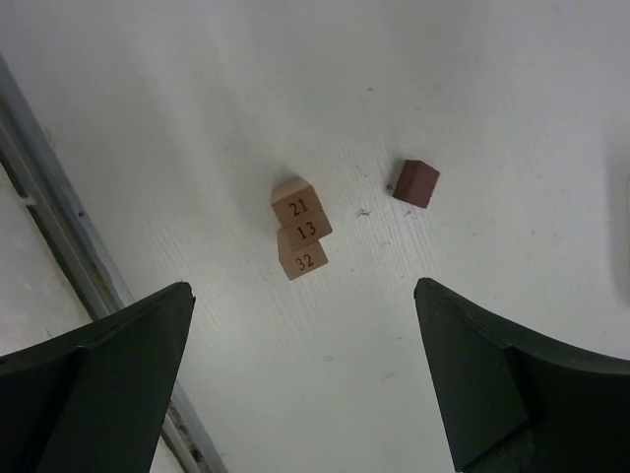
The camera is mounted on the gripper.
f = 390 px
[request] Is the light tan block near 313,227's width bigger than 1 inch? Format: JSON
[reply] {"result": false}
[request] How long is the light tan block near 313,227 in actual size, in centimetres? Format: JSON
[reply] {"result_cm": 2.4}
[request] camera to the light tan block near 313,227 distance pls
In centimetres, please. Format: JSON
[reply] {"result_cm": 21.1}
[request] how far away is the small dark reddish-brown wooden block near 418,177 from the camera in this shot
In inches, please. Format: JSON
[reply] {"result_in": 10.5}
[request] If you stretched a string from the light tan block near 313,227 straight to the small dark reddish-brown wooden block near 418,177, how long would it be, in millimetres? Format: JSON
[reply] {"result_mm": 98}
